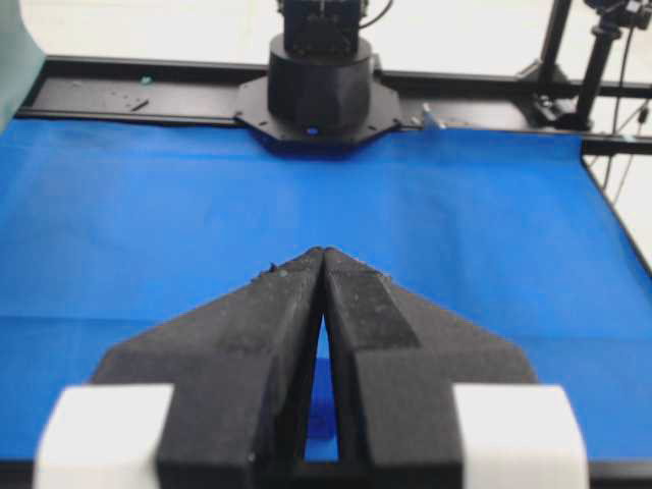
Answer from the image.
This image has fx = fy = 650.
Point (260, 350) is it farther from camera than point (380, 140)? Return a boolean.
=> False
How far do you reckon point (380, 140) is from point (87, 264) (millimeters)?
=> 341
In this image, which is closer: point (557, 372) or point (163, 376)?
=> point (163, 376)
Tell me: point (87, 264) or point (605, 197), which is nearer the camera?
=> point (87, 264)
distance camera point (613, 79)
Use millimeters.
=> 925
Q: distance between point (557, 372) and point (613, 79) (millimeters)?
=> 600
